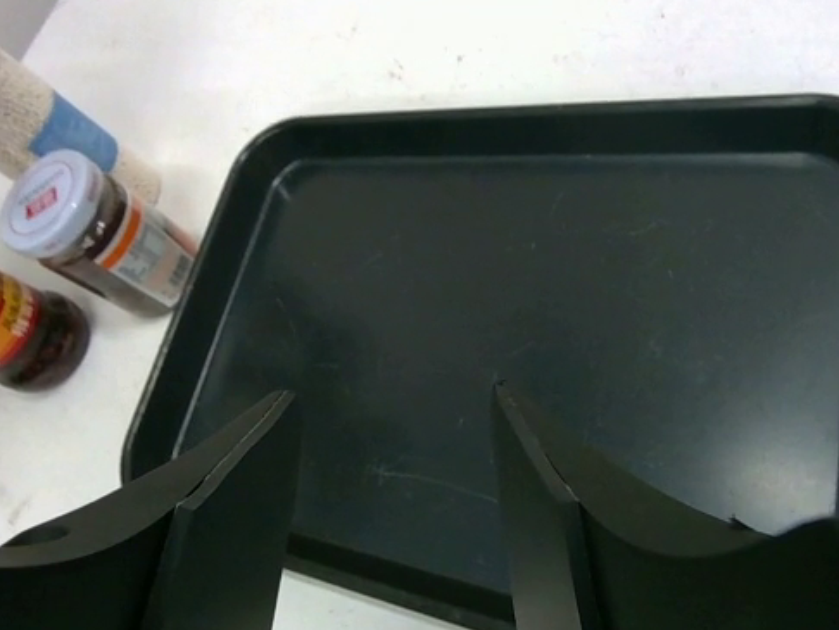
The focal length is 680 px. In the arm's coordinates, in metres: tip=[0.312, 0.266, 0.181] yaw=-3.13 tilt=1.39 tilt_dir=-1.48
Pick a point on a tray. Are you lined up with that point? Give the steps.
Tray: at (639, 275)
Going straight down, the gripper lands at: (562, 531)
Error right in the image ≈ 0.048 m
Error up in the image ≈ 0.107 m
Image right, in the arm's axes = (cos(yaw), sin(yaw)) = (cos(-3.13), sin(-3.13)) = (-1.000, -0.012)
Image up, in the arm's axes = (-sin(yaw), cos(yaw)) = (0.012, -1.000)
Move = error right * image right + error up * image up = 0.048 * (-1.000, -0.012) + 0.107 * (0.012, -1.000) = (-0.047, -0.108) m
Target = tip + move = (0.312, 0.266) + (-0.047, -0.108) = (0.265, 0.158) m
Distance to move = sqrt((-0.047)^2 + (-0.108)^2) = 0.118 m
Lined up (within 0.02 m)? 0.118 >= 0.02, so no
